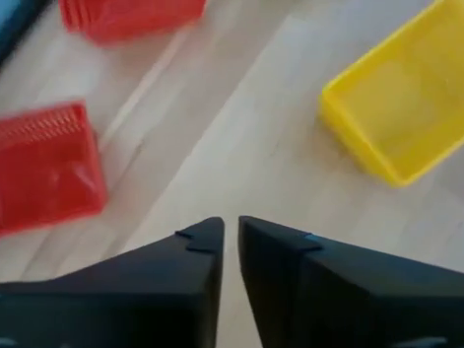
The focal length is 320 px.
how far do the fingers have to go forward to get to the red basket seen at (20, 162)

24.5 cm.

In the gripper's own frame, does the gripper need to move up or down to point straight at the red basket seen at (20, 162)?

Down.

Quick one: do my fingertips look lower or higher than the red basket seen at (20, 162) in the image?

Lower.

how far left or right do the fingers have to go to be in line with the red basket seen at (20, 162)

Left 21.2 cm.

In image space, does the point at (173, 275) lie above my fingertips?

No.

